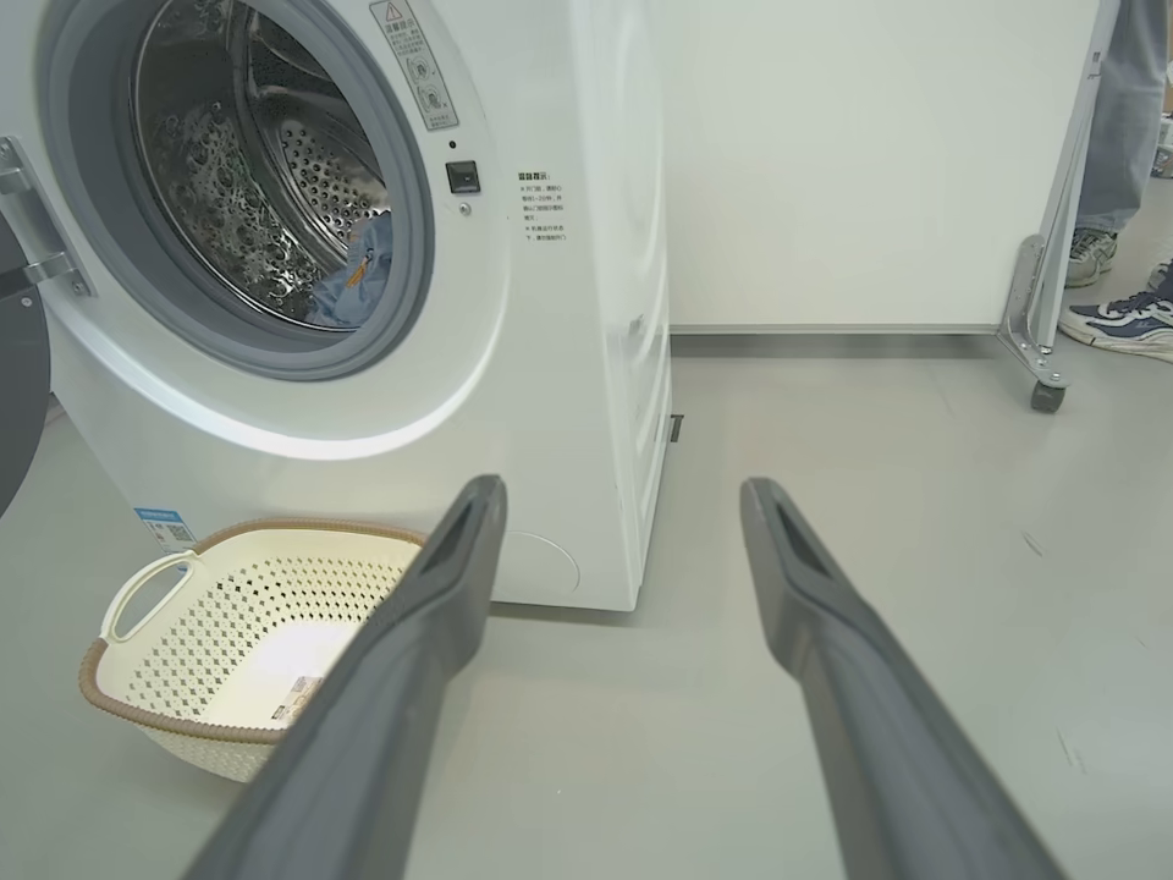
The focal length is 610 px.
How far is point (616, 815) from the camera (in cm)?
46.7
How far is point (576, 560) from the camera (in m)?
0.562
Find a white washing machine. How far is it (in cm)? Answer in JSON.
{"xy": [227, 154], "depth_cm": 67.5}
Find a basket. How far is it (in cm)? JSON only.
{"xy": [211, 674], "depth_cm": 57.3}
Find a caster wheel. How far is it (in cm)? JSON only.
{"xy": [1047, 395], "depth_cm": 84.5}
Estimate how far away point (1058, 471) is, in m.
0.760
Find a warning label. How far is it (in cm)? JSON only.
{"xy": [418, 75], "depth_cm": 35.7}
